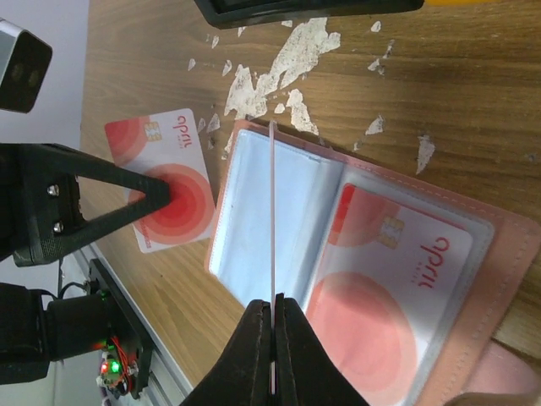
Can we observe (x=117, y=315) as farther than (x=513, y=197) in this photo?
Yes

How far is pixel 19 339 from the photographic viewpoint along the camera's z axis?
294mm

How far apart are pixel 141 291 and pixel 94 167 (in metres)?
0.189

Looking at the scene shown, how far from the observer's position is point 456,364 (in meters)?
0.114

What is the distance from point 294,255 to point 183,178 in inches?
3.80

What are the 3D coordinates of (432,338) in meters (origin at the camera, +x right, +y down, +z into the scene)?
(0.058, 0.048, 0.118)

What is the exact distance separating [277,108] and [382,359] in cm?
13.3

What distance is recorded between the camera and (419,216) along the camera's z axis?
12.0 cm

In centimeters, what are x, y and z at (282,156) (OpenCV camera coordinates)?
(0.5, -2.3, 16.4)

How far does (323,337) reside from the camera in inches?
6.01

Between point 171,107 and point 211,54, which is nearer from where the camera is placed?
point 211,54

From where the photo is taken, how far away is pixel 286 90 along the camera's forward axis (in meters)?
0.179

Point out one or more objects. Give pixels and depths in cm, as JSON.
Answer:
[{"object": "white-and-red credit card", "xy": [173, 182], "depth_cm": 21.3}, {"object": "holder", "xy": [278, 211], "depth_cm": 16.7}]

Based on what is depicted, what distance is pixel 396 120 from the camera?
13.3 centimetres

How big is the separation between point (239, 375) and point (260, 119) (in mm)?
160

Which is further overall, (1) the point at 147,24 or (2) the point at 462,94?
(1) the point at 147,24

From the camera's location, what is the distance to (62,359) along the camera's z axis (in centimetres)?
33.7

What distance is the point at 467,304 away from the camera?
0.114 m
